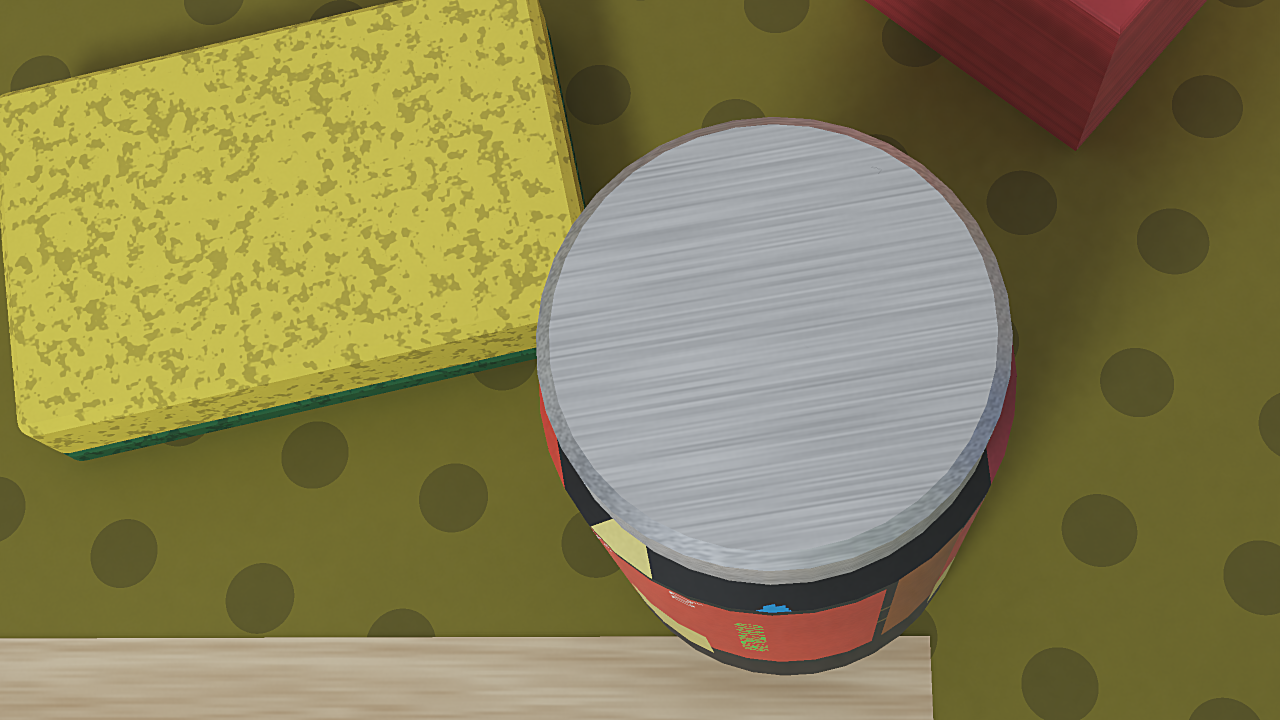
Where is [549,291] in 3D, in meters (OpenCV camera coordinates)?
(-0.012, -0.009, 0.206)

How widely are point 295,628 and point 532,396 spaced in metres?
0.065

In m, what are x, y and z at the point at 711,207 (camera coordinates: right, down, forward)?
(0.009, -0.020, 0.206)

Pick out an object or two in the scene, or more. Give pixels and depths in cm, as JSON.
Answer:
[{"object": "sponge", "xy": [282, 221], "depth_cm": 31.1}]

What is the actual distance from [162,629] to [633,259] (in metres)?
0.158

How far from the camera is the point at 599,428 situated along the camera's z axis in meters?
0.199

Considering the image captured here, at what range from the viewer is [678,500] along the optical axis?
19.6 cm

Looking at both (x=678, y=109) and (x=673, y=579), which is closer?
(x=673, y=579)

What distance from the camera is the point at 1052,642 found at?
0.296 m

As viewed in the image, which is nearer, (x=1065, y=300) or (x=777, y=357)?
(x=777, y=357)

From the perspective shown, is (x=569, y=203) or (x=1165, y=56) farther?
(x=1165, y=56)

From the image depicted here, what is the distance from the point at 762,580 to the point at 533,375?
12.8 centimetres

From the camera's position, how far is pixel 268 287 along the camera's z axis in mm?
307

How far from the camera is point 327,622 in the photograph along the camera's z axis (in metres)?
0.312

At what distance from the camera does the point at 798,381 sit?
0.651ft

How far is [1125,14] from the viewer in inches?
10.85

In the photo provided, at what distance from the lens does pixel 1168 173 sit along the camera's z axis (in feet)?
1.050

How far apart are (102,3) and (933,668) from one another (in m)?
0.230
